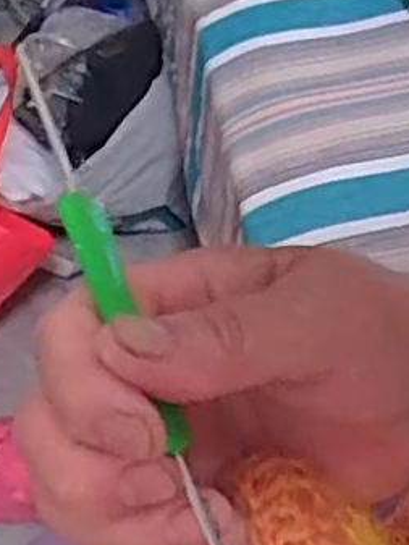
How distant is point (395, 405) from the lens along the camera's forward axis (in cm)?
23.6

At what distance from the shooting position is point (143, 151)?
105.6 cm

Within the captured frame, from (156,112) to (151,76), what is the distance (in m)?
0.04

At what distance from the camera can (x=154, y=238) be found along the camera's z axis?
1.20 meters

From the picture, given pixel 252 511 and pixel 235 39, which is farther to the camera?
pixel 235 39

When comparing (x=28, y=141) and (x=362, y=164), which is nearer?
(x=362, y=164)

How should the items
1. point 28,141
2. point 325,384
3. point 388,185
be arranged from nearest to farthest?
1. point 325,384
2. point 388,185
3. point 28,141

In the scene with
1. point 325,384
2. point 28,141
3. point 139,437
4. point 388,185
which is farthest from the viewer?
point 28,141

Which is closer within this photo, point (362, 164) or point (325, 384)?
point (325, 384)

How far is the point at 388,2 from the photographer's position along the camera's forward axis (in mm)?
703

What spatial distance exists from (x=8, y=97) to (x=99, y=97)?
0.10m

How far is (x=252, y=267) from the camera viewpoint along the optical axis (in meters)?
0.24

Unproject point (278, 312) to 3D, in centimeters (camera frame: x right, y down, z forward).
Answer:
(1.7, 0.9, 21.6)

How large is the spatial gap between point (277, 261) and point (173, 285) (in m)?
0.03

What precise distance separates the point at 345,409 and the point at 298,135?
443 millimetres

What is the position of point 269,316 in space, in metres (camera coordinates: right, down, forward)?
(0.015, 0.010, 0.214)

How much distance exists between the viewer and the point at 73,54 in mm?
1018

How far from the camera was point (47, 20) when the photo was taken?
1045 millimetres

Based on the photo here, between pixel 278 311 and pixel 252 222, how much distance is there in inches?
16.66

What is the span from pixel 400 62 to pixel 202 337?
0.52 meters

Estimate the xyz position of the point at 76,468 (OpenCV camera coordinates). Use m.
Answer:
(-0.027, 0.041, 0.204)

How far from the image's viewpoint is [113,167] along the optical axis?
3.396 feet

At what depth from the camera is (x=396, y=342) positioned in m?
0.23
